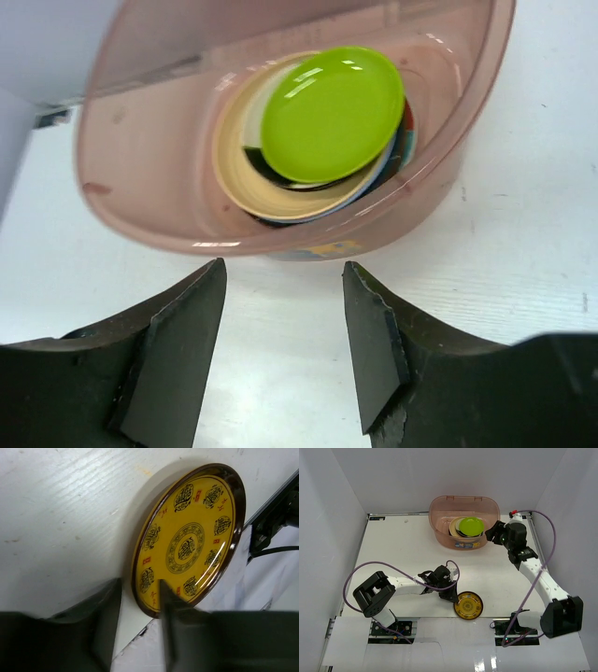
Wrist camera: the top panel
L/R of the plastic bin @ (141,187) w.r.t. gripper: left
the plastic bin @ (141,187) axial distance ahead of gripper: 0.201 m
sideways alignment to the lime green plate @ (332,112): 0.037 m right
